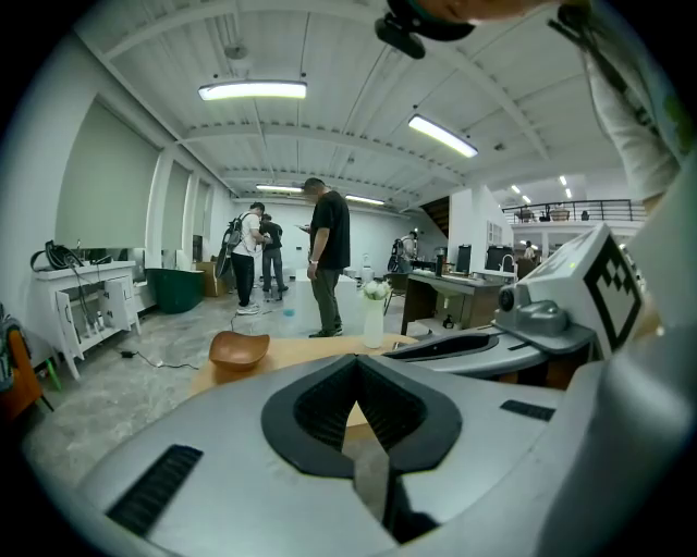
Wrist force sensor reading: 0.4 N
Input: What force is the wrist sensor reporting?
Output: 0.4 N
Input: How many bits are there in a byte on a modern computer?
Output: Eight bits
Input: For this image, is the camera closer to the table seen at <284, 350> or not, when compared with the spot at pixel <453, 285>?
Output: yes
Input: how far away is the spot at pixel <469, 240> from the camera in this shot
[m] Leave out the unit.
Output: 3.31
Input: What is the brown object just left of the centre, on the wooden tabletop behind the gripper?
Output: It is a brown bowl.
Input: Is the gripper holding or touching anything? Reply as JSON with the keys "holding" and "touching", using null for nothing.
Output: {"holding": null, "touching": null}
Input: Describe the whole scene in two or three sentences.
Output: The view looks past a grey and black gripper into a large, bright room with white walls, a beamed ceiling and long ceiling lights. Several people are standing further back on the grey floor, and there is furniture along the sides. Part of another person is visible close to the camera at the top right.
